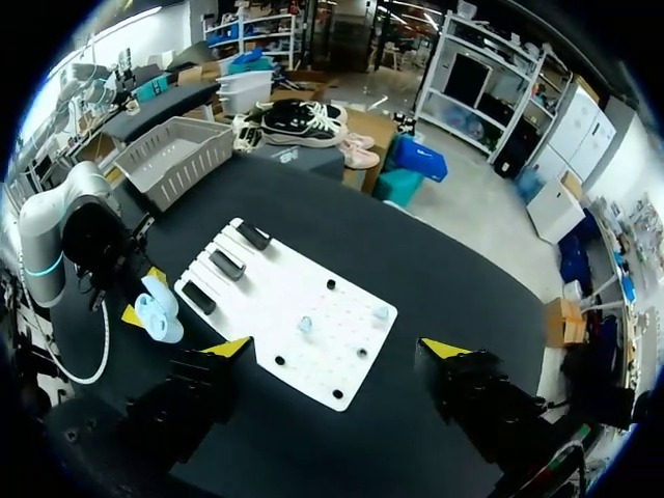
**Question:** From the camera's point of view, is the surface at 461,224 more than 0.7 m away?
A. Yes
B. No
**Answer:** A

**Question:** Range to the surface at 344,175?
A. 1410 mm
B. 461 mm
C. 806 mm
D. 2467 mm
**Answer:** C

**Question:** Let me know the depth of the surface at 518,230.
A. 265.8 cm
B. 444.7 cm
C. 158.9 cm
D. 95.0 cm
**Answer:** C

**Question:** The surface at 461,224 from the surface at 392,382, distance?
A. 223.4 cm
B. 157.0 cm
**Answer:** B

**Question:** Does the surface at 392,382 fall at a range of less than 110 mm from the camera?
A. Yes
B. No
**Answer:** B

